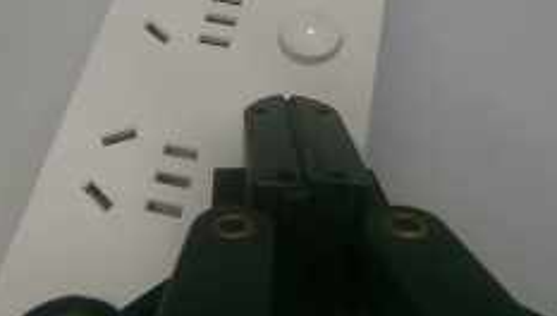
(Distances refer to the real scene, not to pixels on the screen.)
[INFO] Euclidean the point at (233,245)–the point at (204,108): 54 mm.
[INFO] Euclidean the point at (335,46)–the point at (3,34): 106 mm.
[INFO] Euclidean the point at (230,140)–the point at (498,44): 102 mm.
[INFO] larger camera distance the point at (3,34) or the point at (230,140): The point at (3,34).
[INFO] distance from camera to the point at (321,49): 123 mm.
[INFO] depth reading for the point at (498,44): 167 mm.
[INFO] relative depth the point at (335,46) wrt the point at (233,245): 55 mm.
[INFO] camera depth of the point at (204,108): 117 mm.
